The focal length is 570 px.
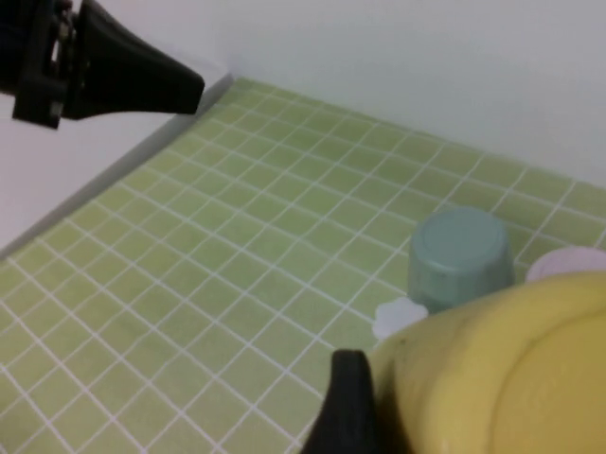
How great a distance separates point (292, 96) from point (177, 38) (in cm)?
28.7

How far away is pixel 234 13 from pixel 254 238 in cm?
38.3

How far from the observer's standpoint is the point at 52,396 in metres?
0.539

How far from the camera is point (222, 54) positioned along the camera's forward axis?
0.924 m

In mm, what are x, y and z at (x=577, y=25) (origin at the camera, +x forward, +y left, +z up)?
(486, -237, 178)

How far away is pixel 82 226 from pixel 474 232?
0.526 metres

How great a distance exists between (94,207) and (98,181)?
59 millimetres

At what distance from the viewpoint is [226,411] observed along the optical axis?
0.478m

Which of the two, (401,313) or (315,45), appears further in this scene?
(315,45)

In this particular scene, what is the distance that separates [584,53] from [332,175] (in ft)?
0.954

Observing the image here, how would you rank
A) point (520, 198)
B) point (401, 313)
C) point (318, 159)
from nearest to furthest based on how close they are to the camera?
point (401, 313), point (520, 198), point (318, 159)

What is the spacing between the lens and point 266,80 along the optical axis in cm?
88.1

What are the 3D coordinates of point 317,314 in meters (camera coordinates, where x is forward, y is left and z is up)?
(0.533, -0.020, -0.075)

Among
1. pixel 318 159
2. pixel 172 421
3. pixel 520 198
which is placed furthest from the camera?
pixel 318 159

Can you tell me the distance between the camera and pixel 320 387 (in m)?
0.475

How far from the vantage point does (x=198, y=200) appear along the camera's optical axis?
714 mm

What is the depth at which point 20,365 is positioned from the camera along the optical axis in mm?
579

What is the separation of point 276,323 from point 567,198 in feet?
1.042

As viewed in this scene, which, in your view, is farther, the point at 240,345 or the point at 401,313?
the point at 240,345

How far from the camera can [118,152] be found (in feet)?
2.710

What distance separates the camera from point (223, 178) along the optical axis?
2.416ft

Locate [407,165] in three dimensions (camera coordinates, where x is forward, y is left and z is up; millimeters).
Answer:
(665, -130, 80)

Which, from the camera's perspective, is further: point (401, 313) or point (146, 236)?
point (146, 236)
